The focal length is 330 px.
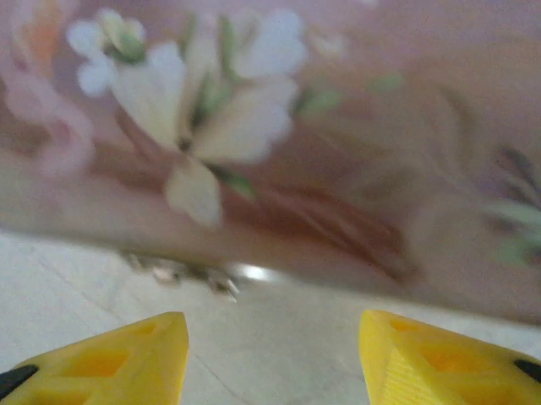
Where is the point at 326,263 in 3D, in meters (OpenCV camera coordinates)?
(0.022, 0.022, 0.122)

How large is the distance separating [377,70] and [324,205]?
0.059 metres

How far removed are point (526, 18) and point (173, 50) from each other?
138mm

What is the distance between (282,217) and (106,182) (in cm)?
7.0

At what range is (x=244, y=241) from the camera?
124 millimetres

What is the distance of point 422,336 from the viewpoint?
0.240 ft

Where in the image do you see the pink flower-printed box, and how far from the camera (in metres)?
(338, 169), 0.126 metres

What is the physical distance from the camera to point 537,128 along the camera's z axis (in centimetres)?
12.2

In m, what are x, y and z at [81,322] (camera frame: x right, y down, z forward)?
(-0.075, 0.048, 0.133)

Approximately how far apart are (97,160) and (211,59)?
0.199 feet

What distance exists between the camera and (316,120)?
0.129 meters

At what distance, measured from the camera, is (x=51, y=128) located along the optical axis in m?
0.134

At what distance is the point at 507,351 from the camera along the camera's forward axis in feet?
0.217

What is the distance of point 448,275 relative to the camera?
0.119 m

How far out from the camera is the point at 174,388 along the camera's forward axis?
0.272ft
